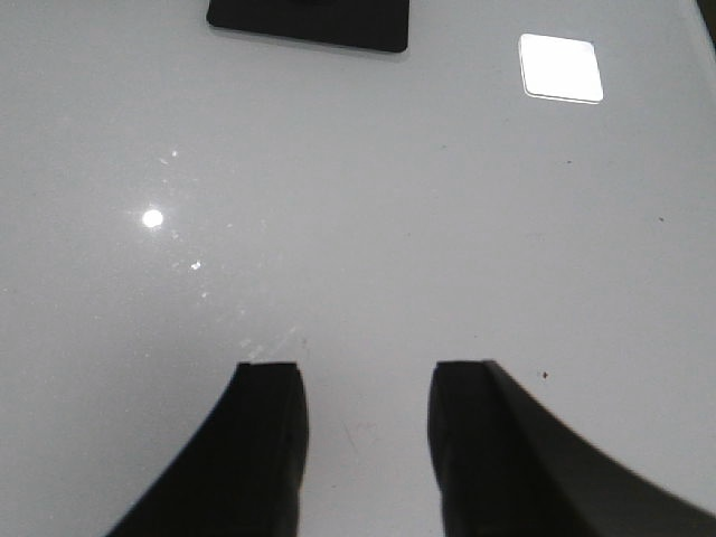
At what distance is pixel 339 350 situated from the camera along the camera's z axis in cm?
33.6

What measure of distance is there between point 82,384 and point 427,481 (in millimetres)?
200

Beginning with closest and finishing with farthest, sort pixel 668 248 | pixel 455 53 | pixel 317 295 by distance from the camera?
1. pixel 317 295
2. pixel 668 248
3. pixel 455 53

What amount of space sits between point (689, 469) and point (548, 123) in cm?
26.3

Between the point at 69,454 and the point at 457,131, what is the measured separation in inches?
13.15

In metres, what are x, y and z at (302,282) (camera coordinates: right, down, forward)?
(-0.033, 0.017, 0.353)

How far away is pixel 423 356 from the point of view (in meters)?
0.34

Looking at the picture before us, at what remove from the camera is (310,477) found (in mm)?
301

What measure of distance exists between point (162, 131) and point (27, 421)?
20.6 cm

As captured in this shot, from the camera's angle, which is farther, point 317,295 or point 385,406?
point 317,295

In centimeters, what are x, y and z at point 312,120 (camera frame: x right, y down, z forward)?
(-3.2, -10.2, 41.6)

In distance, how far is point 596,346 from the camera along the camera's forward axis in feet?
1.18

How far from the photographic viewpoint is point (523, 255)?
38.3 centimetres

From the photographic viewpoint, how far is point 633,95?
1.544 feet

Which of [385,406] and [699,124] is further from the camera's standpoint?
[699,124]

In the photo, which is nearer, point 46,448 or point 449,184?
point 46,448

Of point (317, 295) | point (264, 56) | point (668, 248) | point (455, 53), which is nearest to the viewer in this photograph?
point (317, 295)

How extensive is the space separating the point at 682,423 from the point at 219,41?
42.4 cm

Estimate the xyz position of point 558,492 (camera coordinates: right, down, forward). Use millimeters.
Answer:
(26, 30, 71)

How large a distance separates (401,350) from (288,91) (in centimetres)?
22.0

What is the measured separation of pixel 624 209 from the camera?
1.352 feet

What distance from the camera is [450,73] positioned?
45.7 cm

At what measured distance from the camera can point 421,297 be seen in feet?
1.18
